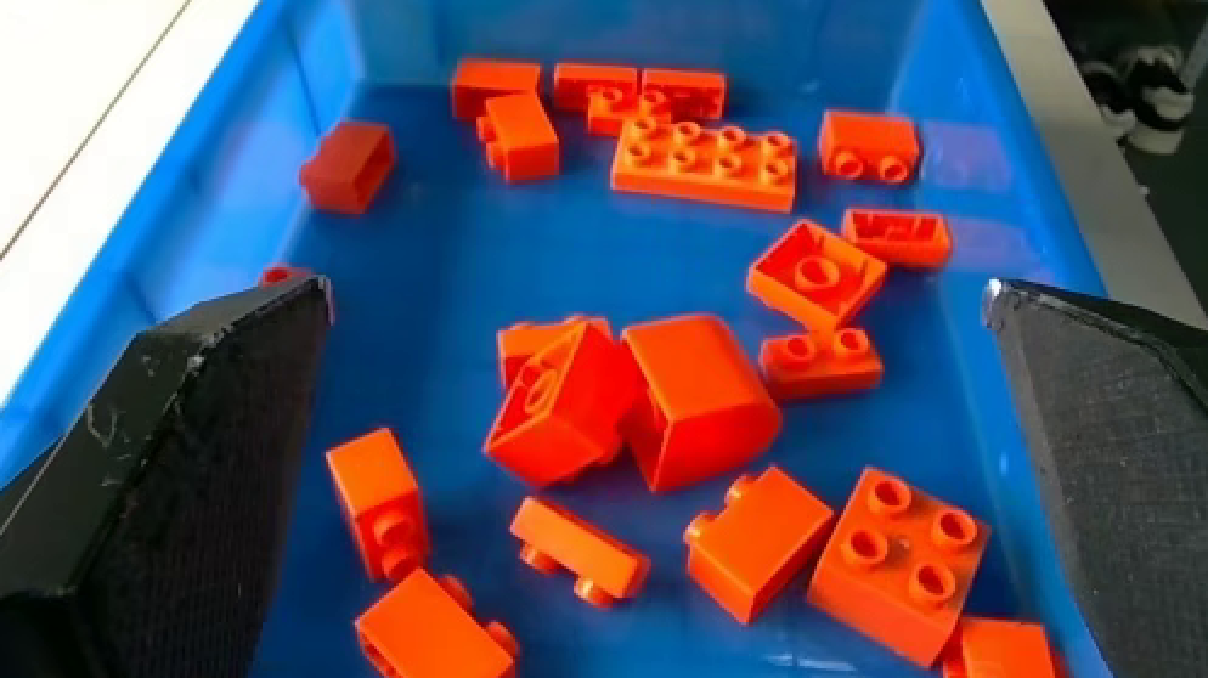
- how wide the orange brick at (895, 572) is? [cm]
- I'd say 2.8 cm.
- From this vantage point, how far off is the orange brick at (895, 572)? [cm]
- Somewhere near 20.1 cm.
